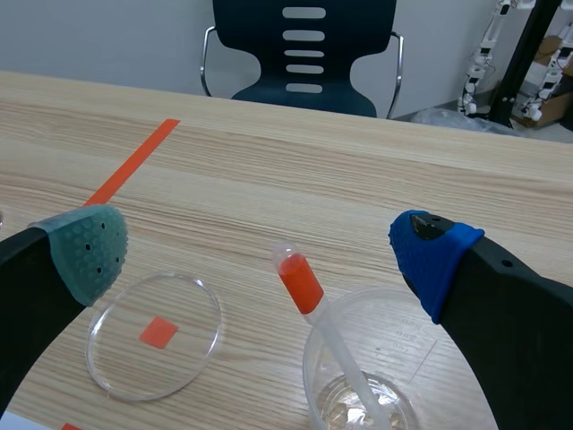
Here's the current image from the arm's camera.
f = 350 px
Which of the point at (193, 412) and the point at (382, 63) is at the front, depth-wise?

The point at (193, 412)

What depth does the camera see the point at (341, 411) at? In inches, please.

8.3 inches

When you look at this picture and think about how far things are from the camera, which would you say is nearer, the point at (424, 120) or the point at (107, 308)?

The point at (107, 308)

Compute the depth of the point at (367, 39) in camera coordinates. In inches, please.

33.6 inches

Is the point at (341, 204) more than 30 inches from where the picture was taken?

No

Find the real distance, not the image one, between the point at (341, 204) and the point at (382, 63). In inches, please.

37.6 inches

